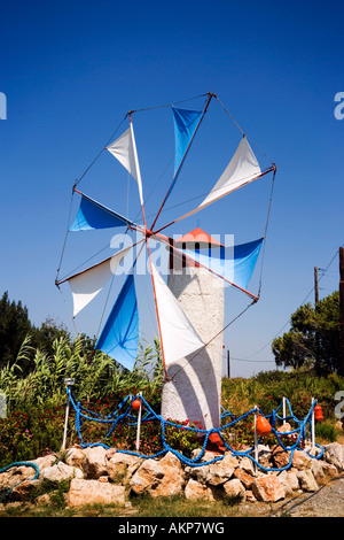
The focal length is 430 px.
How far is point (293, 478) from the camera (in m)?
7.160
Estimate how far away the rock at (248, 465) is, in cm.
719.1
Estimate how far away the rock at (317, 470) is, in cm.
789.5
